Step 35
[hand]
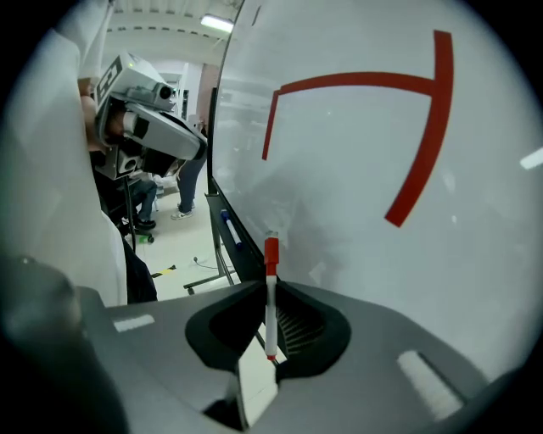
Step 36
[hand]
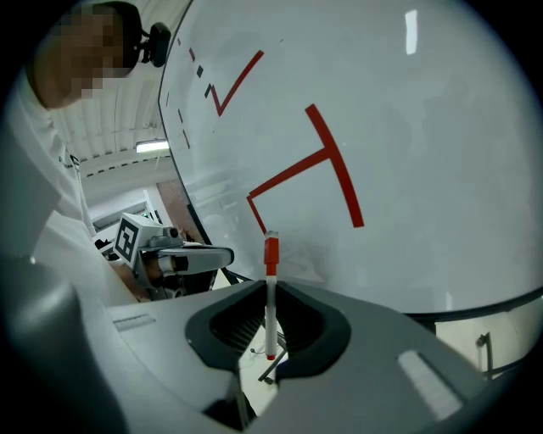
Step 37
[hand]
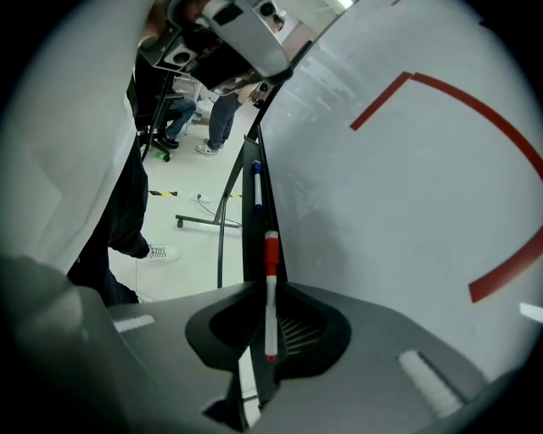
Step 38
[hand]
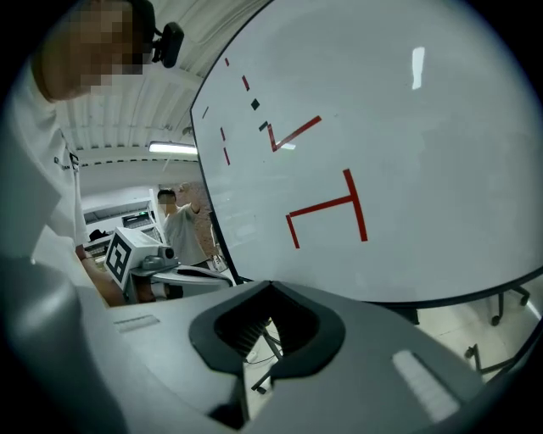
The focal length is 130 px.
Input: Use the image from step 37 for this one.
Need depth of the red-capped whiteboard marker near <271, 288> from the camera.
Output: The distance between the camera and the red-capped whiteboard marker near <271, 288> comes out to 0.110 m.
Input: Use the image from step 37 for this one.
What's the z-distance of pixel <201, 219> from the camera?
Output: By my estimate, pixel <201, 219> is 0.838 m from the camera.
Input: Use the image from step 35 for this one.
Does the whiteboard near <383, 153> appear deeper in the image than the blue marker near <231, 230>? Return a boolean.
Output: False
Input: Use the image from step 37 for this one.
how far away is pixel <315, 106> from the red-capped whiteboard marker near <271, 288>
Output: The red-capped whiteboard marker near <271, 288> and pixel <315, 106> sit about 0.230 m from each other.
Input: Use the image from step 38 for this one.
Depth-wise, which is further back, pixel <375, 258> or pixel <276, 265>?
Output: For pixel <375, 258> versus pixel <276, 265>, the deeper object is pixel <276, 265>.
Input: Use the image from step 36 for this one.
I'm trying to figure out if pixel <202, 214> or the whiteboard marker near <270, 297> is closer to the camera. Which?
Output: When pixel <202, 214> and the whiteboard marker near <270, 297> are compared by distance to the camera, the closer is the whiteboard marker near <270, 297>.
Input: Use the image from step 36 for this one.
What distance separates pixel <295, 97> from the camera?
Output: The distance from the camera to pixel <295, 97> is 0.097 m.
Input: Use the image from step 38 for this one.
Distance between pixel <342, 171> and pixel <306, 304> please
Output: Pixel <342, 171> and pixel <306, 304> sit about 0.197 m from each other.
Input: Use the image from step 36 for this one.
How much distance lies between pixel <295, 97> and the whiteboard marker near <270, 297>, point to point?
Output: A string stretched from pixel <295, 97> to the whiteboard marker near <270, 297> would measure 0.192 m.
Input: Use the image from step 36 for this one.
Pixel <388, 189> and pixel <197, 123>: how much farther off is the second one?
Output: The depth of pixel <197, 123> minus the depth of pixel <388, 189> comes out to 0.135 m.
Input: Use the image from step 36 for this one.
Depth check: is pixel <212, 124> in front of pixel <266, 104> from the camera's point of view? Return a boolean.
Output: False
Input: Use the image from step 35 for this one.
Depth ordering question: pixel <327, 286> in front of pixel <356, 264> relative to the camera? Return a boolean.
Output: False
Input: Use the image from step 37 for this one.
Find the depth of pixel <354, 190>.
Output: Pixel <354, 190> has a depth from the camera of 0.086 m.
